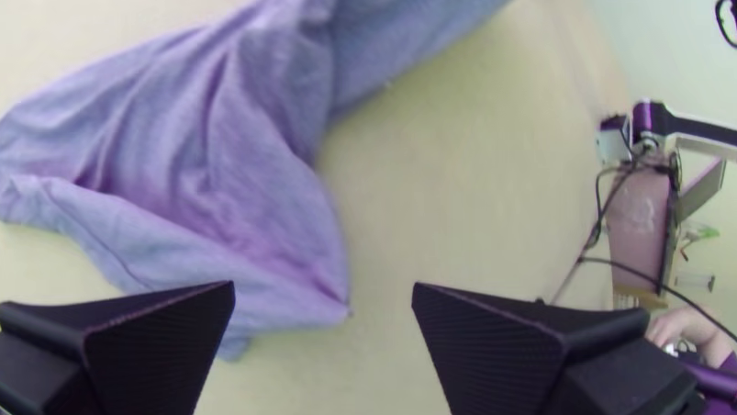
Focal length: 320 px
What distance is the point at (330, 334) from the camera at? Write numbers in words.
Answer:
Twenty-five centimetres
Could you estimate how far the point at (447, 264) is from the camera? Write numbers in words.
Answer:
Thirty centimetres
Say whether the point at (406, 92) is located less than 50 centimetres from the camera that shot this.
Answer:
Yes
How far back from the lens is the point at (550, 39)? Write numbers in words.
Answer:
Thirty-eight centimetres
How far back from the lens is the point at (519, 10)? Write numbers in words.
Answer:
Thirty-five centimetres
The point at (591, 239) is further than the point at (257, 91) by how much? Write numbers in words.
Answer:
Twenty-three centimetres
Straight-line distance, the point at (447, 264) to the point at (550, 39)? Write numbers in words.
Answer:
Thirty-eight centimetres
